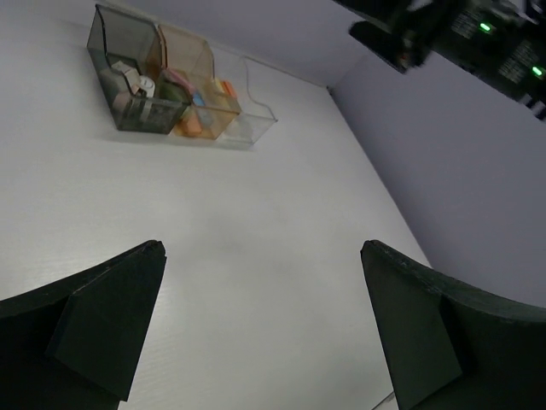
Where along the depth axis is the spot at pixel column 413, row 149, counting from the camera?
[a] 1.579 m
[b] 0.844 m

[b] 0.844 m

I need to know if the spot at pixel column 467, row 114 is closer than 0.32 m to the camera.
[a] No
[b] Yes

[a] No

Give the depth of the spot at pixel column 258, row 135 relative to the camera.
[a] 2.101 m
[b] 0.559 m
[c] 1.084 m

[b] 0.559 m

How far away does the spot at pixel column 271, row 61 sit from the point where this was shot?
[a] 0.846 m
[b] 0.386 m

[a] 0.846 m

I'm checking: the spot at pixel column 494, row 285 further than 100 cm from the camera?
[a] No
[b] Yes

[a] No

